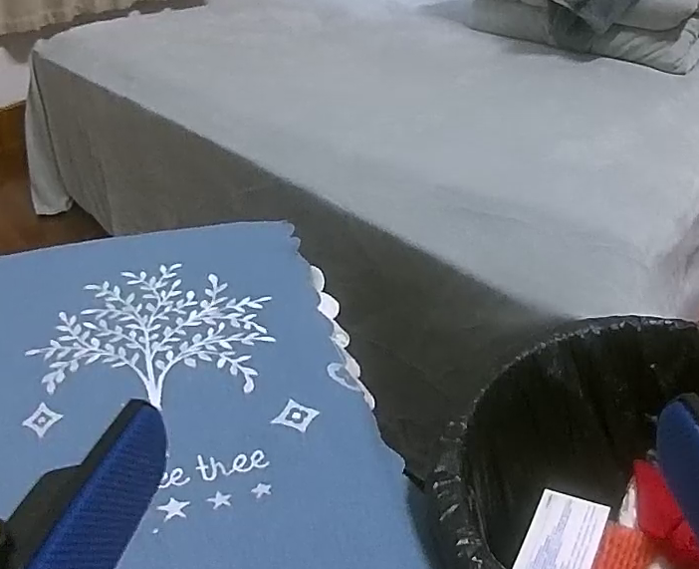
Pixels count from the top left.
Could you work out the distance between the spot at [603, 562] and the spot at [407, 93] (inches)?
36.6
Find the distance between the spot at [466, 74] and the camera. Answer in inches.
49.5
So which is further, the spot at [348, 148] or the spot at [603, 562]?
spot at [348, 148]
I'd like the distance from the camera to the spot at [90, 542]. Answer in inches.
3.2
